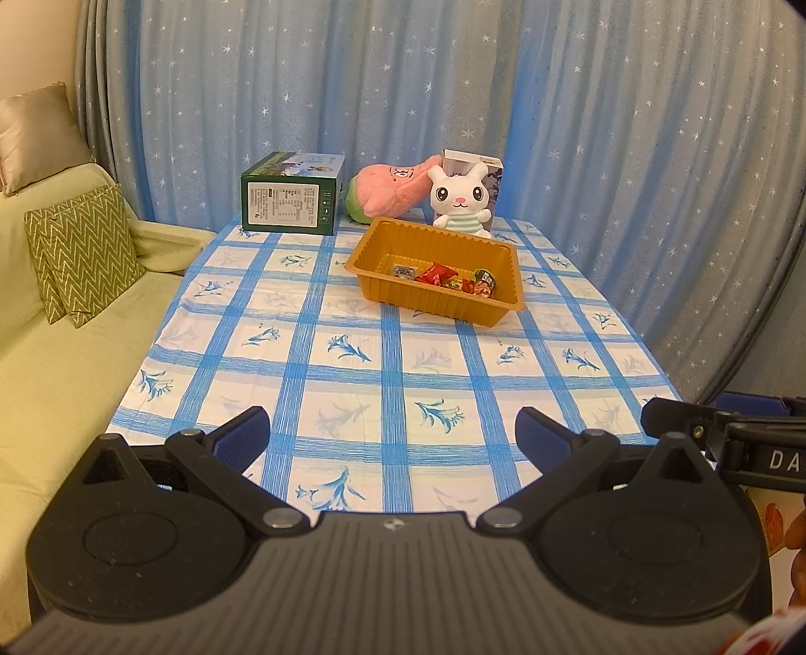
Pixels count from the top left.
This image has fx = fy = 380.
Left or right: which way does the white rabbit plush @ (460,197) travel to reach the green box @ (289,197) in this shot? Left.
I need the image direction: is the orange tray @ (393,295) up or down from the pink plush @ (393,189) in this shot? Down.
